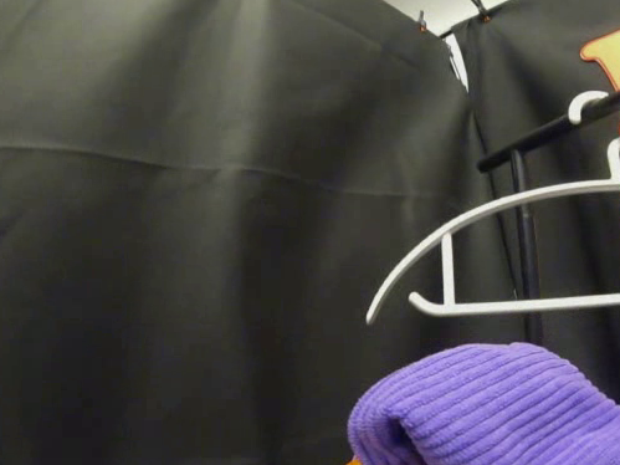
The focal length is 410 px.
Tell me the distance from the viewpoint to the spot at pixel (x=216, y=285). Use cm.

It's 44.4 centimeters away.

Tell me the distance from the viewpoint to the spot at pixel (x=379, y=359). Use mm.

I'd say 528 millimeters.

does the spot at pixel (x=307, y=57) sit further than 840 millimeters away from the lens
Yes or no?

no

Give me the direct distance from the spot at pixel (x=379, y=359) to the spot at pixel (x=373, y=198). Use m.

Roughly 0.281 meters.

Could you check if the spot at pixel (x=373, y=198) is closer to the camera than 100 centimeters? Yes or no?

yes

